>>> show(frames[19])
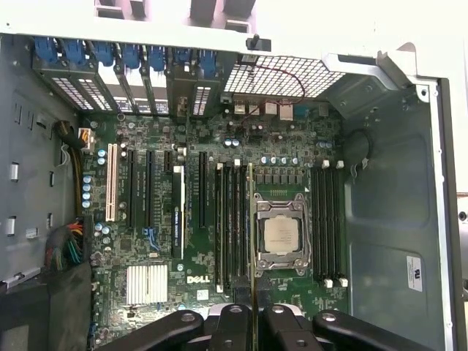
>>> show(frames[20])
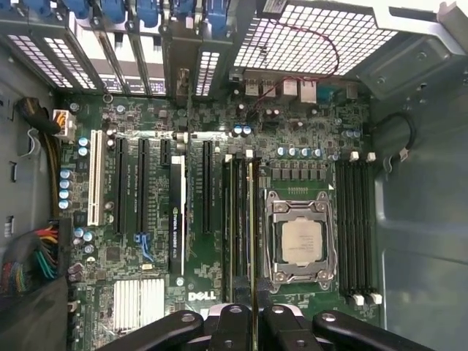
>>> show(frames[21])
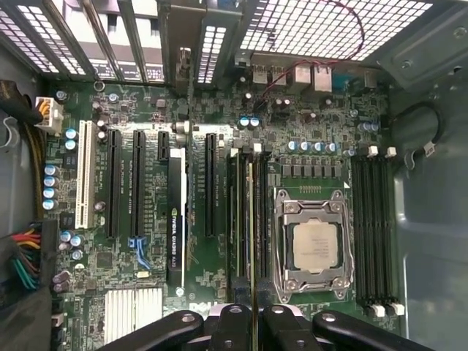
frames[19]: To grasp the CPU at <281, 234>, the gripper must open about 4.5 cm.
